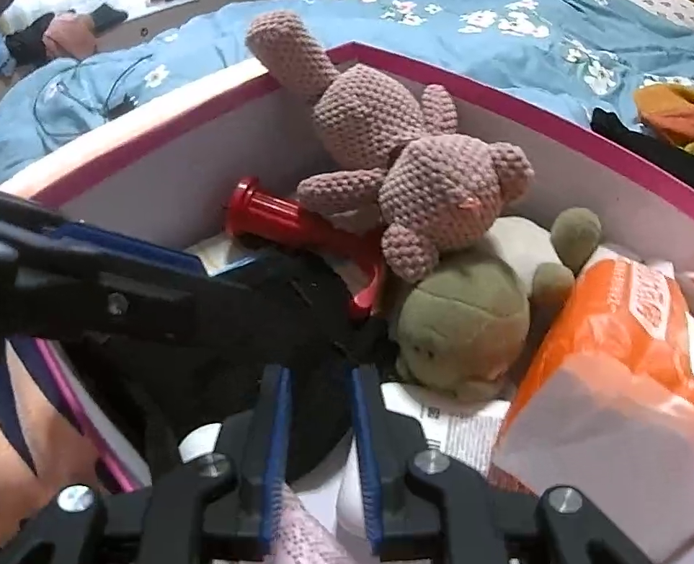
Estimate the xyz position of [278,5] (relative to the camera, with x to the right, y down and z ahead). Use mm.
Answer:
(-189, -806, 1103)

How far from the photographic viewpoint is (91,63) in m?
0.856

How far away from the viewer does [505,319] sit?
169 millimetres

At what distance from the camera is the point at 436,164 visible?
0.551 feet

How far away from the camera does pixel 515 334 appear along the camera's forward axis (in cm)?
17.5

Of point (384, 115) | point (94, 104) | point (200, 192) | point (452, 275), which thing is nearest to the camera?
point (452, 275)

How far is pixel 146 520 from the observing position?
0.201 feet

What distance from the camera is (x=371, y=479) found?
79 millimetres

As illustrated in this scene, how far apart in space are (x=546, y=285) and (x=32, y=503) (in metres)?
0.273

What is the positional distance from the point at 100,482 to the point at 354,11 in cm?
127.3

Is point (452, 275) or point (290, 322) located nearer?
point (452, 275)

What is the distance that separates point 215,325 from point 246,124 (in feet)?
0.532

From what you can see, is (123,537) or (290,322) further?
(290,322)

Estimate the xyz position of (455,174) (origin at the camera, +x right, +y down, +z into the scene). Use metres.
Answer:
(0.042, -0.041, 0.166)

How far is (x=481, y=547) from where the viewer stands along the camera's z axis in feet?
0.193

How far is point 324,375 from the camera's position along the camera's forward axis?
193mm

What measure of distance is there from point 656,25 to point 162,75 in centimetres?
148.2

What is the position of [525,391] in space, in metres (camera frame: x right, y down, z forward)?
(0.062, 0.038, 0.141)

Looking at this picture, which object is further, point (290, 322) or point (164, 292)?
point (290, 322)

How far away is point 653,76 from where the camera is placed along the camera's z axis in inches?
34.68

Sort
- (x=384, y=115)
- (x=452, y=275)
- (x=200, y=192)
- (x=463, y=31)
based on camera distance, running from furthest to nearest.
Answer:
(x=463, y=31) → (x=200, y=192) → (x=384, y=115) → (x=452, y=275)

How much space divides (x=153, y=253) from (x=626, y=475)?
0.175 metres

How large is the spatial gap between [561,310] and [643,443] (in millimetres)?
82
